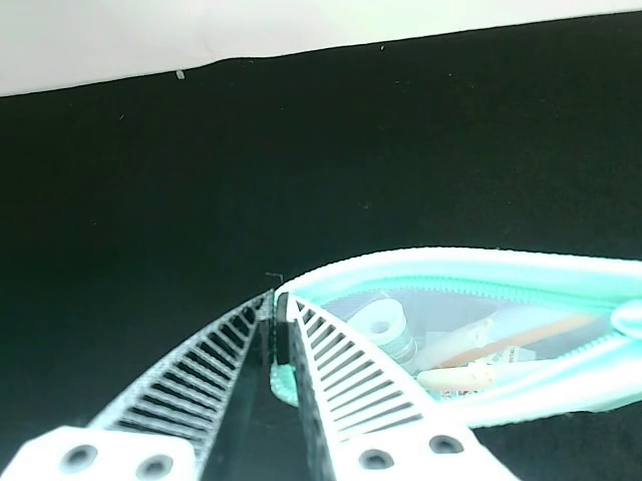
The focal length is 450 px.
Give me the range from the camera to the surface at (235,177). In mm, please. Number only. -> 276
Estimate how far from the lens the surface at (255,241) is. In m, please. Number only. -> 0.275
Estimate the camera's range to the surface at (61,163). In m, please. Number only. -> 0.283
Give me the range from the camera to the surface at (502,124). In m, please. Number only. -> 0.266
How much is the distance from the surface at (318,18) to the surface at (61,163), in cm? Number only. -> 18.2
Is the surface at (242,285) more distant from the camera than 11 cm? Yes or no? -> Yes.
